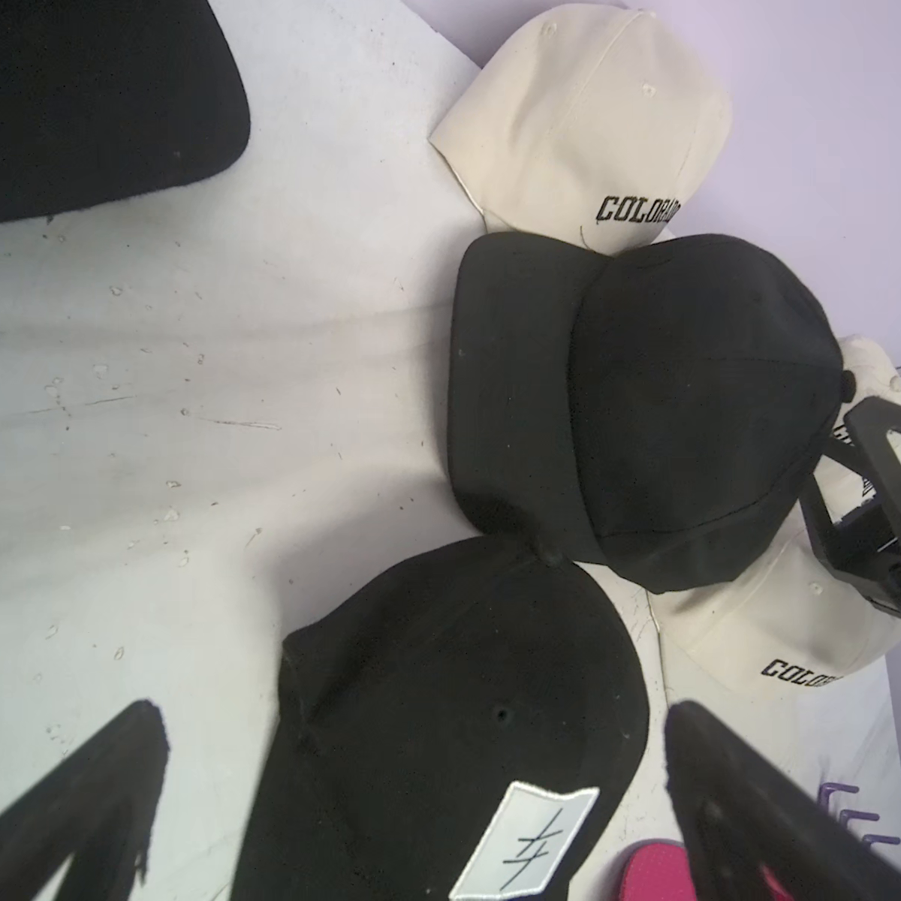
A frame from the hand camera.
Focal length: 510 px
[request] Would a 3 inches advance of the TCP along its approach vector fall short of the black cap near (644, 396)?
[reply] Yes.
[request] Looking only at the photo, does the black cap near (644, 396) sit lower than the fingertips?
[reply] No.
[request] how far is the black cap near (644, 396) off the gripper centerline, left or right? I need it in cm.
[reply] Around 11.2 centimeters right.
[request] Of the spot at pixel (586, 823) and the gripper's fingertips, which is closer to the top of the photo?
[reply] The gripper's fingertips are nearer the top of the photo than the spot at pixel (586, 823).
